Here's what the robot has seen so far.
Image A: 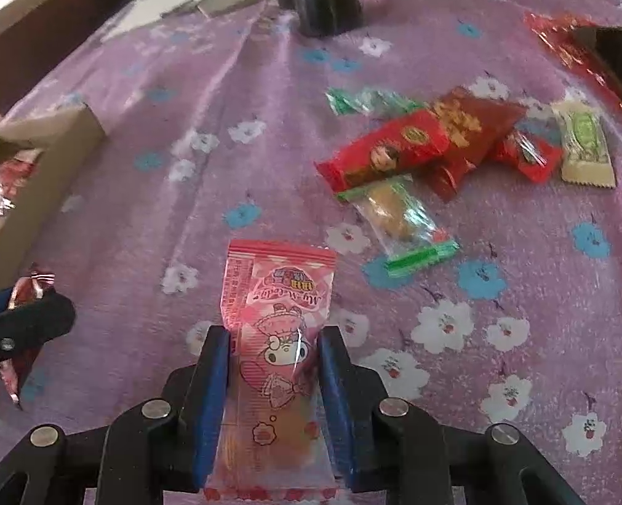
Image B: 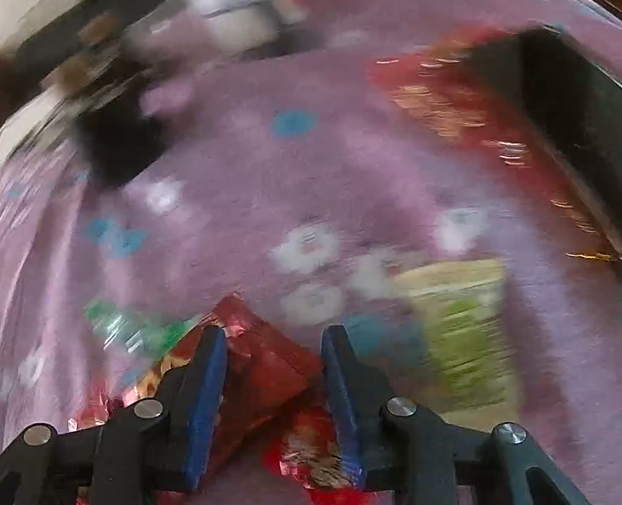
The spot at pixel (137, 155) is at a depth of 22.5 cm.
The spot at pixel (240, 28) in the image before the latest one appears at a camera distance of 36.2 cm.
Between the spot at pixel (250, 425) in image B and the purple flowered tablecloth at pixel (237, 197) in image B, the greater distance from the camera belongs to the purple flowered tablecloth at pixel (237, 197) in image B.
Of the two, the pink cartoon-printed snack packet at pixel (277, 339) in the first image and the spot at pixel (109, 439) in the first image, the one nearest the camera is the spot at pixel (109, 439) in the first image.
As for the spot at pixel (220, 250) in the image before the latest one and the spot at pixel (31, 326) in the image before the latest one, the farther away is the spot at pixel (220, 250) in the image before the latest one.
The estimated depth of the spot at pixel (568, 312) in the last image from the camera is 10.8 cm.
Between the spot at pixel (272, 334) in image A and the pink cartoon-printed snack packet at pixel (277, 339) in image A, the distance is 0.2 cm.
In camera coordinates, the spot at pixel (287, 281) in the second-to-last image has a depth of 13.3 cm.
